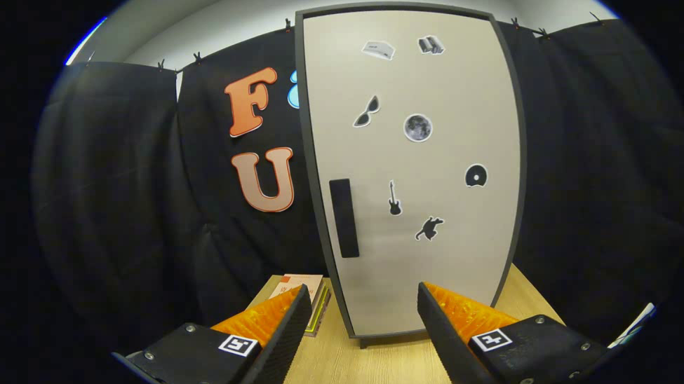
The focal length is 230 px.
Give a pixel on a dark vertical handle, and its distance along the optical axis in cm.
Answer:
[344, 218], 37.1 cm

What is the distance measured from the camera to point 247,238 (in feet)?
3.45

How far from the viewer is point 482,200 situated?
0.34 metres

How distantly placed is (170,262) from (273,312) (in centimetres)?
109.9

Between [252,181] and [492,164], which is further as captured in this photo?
[252,181]

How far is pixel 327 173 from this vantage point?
36.6cm

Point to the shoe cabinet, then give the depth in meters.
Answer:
(417, 163), 0.341 meters

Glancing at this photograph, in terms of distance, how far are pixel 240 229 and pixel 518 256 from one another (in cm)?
143.4

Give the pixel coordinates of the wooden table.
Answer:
[353,373]

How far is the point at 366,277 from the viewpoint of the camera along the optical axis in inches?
15.83

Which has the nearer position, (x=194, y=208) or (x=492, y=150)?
(x=492, y=150)

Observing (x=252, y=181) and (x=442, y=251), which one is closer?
(x=442, y=251)

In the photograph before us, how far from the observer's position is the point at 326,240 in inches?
15.18

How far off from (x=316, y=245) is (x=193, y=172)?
0.73m

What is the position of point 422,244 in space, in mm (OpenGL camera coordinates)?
(139, -105, -374)

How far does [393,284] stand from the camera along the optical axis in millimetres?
401

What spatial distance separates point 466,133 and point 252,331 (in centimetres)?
38.3

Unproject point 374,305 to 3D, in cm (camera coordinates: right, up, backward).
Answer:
(6.4, -27.2, -42.0)

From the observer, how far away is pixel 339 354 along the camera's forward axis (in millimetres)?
487

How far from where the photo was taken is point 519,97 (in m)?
0.28
